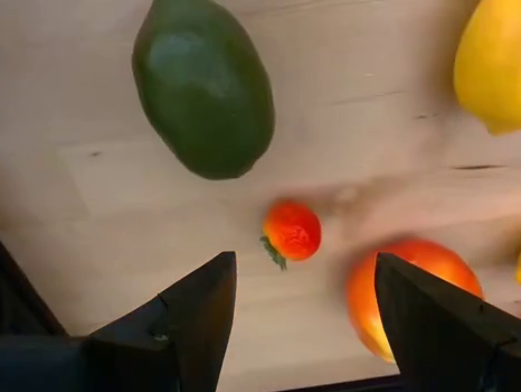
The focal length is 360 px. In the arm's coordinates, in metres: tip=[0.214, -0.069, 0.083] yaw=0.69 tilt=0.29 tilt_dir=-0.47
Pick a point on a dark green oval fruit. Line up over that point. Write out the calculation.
Dark green oval fruit: at (202, 86)
Where the gripper would land: (259, 130)
Offset right in the image ≈ -0.026 m
Offset up in the image ≈ 0.039 m
Image right, in the arm's axes = (cos(yaw), sin(yaw)) = (cos(0.69), sin(0.69)) = (0.771, 0.637)
Image up, in the arm's axes = (-sin(yaw), cos(yaw)) = (-0.637, 0.771)
Move = offset right × image right + offset up × image up = -0.026 × (0.771, 0.637) + 0.039 × (-0.637, 0.771) = (-0.045, 0.014) m
New position = tip + move = (0.214, -0.069) + (-0.045, 0.014) = (0.169, -0.055) m
Length of the move = √((-0.045)² + 0.014²) = 0.047 m
Lined up before the move (within 0.02 m)? 0.047 ≥ 0.02, so no
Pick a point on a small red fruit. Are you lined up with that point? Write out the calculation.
Small red fruit: at (291, 229)
Where the gripper would land: (259, 130)
Offset right in the image ≈ 0.014 m
Offset up in the image ≈ -0.046 m
Image right, in the arm's axes = (cos(yaw), sin(yaw)) = (cos(0.69), sin(0.69)) = (0.771, 0.637)
Image up, in the arm's axes = (-sin(yaw), cos(yaw)) = (-0.637, 0.771)
Move = offset right × image right + offset up × image up = 0.014 × (0.771, 0.637) + (-0.046) × (-0.637, 0.771) = (0.040, -0.027) m
New position = tip + move = (0.214, -0.069) + (0.040, -0.027) = (0.254, -0.096) m
Length of the move = √(0.040² + (-0.027)²) = 0.048 m
Lined up (within 0.02 m)? 0.048 ≥ 0.02, so no
